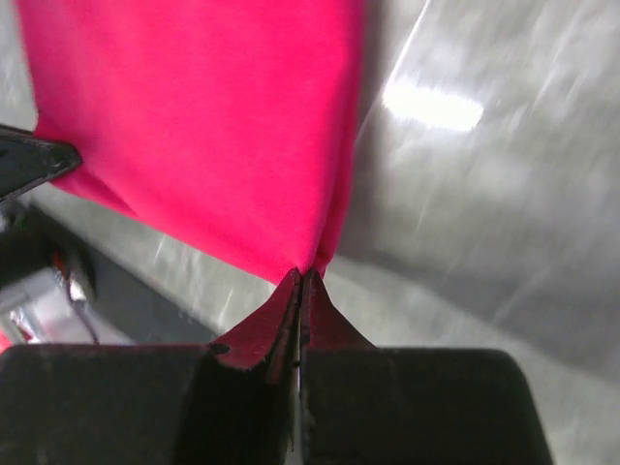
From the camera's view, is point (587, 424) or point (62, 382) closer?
point (62, 382)

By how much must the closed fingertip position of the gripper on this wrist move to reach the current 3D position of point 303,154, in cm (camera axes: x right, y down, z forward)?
(0.0, -4.7, -0.5)

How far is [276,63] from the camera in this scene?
135 millimetres

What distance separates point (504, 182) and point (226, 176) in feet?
0.379

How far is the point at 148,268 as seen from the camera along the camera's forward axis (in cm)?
31.1

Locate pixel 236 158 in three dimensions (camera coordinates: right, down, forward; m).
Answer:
(-0.035, -0.031, 0.166)

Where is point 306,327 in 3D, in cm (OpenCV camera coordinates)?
(-0.3, 2.2, 8.8)

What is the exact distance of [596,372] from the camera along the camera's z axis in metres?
0.124

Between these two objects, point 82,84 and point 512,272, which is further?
point 82,84

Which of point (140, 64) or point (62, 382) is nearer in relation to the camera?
point (62, 382)

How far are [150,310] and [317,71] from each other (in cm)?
29.3

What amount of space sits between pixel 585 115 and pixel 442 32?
1.71 inches

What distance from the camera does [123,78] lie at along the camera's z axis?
0.190 m

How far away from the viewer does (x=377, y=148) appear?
0.443ft

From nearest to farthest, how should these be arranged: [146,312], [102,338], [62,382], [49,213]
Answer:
[62,382]
[146,312]
[49,213]
[102,338]

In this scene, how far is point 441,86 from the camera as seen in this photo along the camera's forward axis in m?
0.113

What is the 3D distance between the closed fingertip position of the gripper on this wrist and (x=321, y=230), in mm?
21

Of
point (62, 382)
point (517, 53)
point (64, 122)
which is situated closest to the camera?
point (62, 382)

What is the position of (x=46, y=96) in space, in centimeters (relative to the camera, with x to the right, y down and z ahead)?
(-17.1, -8.5, 23.8)

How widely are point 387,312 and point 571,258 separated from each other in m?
0.078

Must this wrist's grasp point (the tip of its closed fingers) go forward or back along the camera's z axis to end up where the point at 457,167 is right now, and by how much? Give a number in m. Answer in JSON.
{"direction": "back", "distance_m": 0.028}

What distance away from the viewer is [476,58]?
104mm

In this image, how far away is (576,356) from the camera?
126 mm

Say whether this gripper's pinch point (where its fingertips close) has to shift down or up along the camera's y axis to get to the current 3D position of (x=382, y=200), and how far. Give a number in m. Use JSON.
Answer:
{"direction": "up", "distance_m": 0.030}

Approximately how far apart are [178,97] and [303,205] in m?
0.079

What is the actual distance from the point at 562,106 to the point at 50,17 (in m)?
0.253

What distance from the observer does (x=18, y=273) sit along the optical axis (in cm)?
40.2
